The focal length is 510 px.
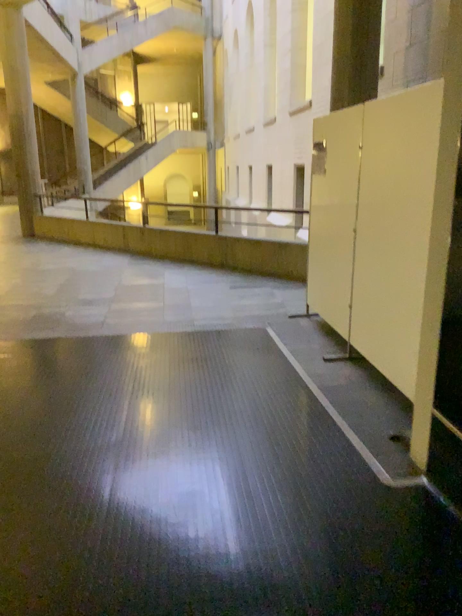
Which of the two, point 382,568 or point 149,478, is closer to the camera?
point 382,568

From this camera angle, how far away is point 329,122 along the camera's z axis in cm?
439

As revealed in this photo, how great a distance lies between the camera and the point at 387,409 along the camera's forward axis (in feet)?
10.7

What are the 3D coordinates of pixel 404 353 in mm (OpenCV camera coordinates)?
(1080, 325, 3162)

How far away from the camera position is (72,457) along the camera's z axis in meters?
2.48

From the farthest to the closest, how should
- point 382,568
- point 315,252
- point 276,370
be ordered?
point 315,252
point 276,370
point 382,568

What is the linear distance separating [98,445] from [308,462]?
1.05m

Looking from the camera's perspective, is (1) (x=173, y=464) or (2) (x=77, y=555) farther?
(1) (x=173, y=464)

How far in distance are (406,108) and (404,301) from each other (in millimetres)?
1125

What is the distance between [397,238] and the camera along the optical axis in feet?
10.5

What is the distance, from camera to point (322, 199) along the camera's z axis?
15.0 ft

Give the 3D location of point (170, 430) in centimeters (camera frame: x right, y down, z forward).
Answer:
(-32, 70, 276)

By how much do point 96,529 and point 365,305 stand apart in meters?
2.48

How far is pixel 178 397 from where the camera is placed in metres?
3.22

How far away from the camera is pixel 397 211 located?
316 centimetres

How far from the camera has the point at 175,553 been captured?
1806 mm

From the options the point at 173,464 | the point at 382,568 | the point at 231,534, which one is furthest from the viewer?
the point at 173,464

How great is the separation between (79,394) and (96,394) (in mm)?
105

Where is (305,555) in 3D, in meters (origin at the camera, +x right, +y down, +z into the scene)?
(0.26, 0.89, 1.78)

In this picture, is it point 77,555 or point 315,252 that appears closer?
point 77,555

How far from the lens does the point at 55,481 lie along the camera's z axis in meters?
2.28

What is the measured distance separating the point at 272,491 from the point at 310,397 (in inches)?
41.9

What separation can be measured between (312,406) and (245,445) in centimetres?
63
